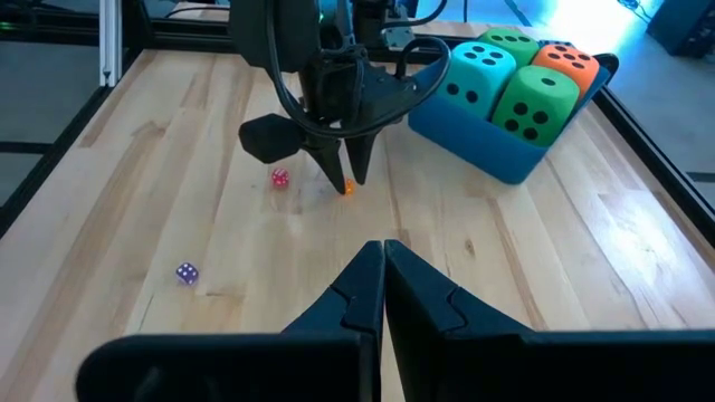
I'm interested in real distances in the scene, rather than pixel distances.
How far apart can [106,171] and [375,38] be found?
42.1 centimetres

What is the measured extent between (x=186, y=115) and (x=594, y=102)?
0.615 m

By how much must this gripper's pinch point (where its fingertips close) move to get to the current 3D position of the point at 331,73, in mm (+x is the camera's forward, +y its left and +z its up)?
(202, 32, 126)

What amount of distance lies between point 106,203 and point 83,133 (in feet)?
0.432

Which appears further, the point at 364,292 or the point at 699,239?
the point at 699,239

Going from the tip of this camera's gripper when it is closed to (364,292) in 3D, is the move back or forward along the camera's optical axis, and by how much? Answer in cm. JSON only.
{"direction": "back", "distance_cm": 3.7}

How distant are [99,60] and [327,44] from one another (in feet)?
1.296

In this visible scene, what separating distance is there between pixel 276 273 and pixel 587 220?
0.343 metres

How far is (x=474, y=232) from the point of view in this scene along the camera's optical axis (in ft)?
1.255

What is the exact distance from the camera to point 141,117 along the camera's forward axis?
0.464m

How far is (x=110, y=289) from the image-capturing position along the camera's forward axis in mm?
308

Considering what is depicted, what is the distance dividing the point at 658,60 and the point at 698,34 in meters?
0.315

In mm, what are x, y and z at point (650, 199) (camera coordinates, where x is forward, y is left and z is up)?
(436, -358, 0)

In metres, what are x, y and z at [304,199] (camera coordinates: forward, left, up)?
(0.393, 0.055, 0.000)

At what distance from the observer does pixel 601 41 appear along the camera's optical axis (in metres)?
2.925

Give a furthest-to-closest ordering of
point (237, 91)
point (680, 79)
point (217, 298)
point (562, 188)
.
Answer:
1. point (680, 79)
2. point (237, 91)
3. point (562, 188)
4. point (217, 298)

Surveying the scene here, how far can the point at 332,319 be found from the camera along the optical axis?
6.2 centimetres

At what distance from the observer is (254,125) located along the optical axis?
12.35 inches

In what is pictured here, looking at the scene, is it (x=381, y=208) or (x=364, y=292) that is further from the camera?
(x=381, y=208)

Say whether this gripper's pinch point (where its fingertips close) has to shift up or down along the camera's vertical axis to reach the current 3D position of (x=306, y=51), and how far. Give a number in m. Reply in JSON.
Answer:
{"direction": "up", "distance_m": 0.117}

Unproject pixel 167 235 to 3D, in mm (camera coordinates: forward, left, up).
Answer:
(349, 182, -35)

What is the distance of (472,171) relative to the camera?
445 millimetres

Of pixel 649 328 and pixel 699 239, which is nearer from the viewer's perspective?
pixel 649 328

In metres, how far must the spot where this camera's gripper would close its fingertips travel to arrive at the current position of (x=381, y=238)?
0.259

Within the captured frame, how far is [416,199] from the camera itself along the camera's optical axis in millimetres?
407

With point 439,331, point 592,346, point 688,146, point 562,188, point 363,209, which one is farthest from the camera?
point 688,146

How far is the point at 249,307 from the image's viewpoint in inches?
12.15
